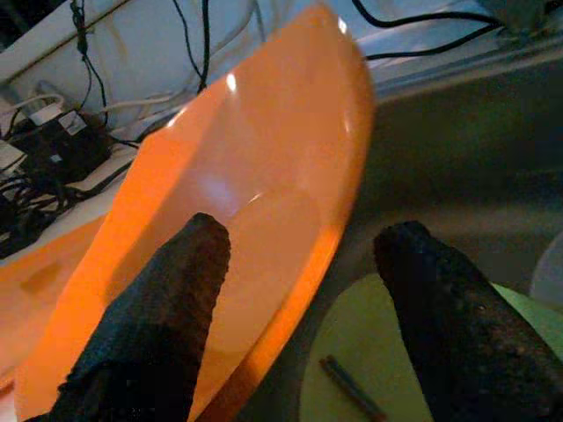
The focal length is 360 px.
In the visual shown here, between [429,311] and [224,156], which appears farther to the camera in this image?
[224,156]

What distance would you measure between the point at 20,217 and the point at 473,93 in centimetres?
61.4

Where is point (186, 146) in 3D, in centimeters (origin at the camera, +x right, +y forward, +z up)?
(-6.6, 24.5, 4.1)

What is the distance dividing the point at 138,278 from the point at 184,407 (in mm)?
27

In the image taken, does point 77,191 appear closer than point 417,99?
No

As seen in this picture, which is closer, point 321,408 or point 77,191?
point 321,408

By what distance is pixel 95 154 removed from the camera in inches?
26.64

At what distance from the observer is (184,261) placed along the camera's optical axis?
7.6cm

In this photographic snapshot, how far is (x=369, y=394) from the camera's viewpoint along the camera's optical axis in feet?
0.996

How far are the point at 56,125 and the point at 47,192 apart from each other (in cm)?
13.0

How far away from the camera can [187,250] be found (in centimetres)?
8.0

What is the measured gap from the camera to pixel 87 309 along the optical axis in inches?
7.90

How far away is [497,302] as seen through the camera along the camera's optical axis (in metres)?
0.064

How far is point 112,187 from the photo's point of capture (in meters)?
0.536

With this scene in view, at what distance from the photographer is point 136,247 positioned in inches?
8.97

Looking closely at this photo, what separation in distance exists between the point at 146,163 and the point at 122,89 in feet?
1.459

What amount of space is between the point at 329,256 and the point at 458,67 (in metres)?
0.332

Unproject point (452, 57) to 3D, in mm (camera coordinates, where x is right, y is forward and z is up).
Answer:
(179, 361, 153)

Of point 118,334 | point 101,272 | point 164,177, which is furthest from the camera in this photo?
point 164,177

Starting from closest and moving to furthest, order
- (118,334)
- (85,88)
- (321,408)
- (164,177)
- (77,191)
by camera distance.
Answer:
(118,334) < (164,177) < (321,408) < (77,191) < (85,88)

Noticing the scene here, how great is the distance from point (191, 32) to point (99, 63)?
22.6cm

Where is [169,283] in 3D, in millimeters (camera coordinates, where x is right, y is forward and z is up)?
(-22, 69, -16)

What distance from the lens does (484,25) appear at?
359mm
